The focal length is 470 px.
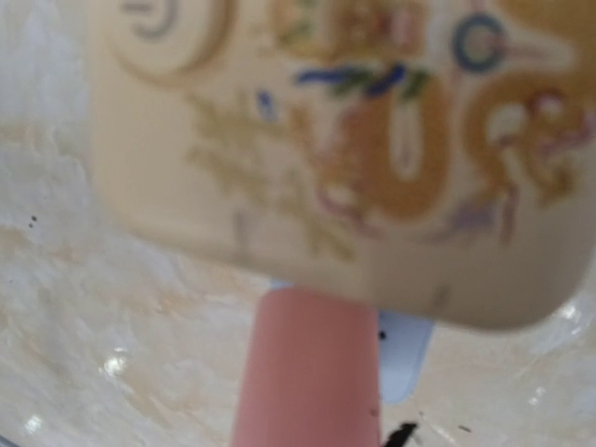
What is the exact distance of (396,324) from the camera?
11.4 cm

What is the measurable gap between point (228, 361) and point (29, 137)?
0.12 m

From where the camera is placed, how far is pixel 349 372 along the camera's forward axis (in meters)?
0.08

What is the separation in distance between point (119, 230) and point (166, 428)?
10.6cm

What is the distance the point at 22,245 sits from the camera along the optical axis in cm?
19.7

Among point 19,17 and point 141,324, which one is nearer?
point 19,17

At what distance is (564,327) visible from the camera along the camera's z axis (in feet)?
0.43

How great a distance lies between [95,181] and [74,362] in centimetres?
10.6

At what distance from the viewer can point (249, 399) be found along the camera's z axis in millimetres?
82

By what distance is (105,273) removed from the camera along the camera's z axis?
0.605 ft

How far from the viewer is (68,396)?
0.23 metres

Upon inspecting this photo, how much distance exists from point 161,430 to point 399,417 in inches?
4.70

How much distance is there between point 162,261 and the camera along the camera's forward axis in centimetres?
17.1

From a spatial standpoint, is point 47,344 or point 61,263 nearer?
point 61,263

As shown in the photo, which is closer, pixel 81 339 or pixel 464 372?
pixel 464 372

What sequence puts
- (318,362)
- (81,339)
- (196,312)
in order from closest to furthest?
(318,362) < (196,312) < (81,339)

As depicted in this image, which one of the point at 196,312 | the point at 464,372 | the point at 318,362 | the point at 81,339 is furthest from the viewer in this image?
the point at 81,339

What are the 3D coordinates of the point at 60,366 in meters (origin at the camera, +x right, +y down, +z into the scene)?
(-0.120, 0.074, 0.225)

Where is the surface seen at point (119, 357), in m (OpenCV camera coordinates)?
(-0.079, 0.060, 0.204)

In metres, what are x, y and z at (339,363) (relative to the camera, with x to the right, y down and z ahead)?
(0.008, 0.025, 0.084)

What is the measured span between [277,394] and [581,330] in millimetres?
103

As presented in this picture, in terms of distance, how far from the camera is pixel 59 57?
15.1 cm

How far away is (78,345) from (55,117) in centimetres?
11.0
